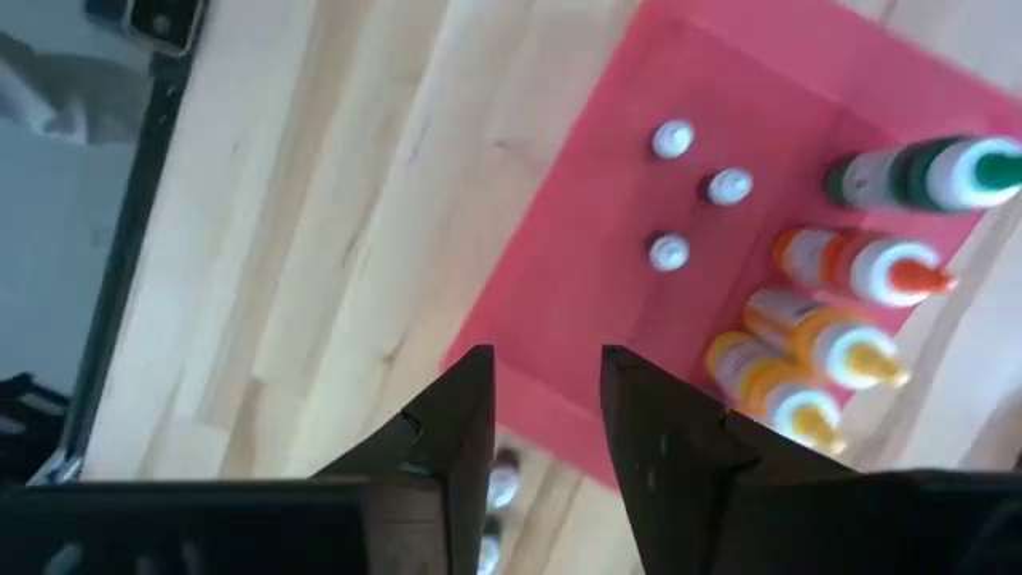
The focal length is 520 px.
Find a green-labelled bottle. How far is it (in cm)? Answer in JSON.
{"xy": [946, 174], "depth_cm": 21.1}
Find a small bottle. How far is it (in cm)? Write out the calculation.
Location: (818, 333)
Endpoints: (813, 366), (844, 311)
Apparent size = sqrt((844 - 813)**2 + (366 - 311)**2) = 63 px
Actual size ~ 2.8 cm
Distance from the camera = focal length * actual size / apparent size = 520 * 2.8 / 63 = 23.1 cm
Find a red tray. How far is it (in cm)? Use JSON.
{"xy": [800, 90], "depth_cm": 29.5}
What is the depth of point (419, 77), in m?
0.313
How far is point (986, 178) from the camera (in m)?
0.202
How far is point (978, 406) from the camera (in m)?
0.313
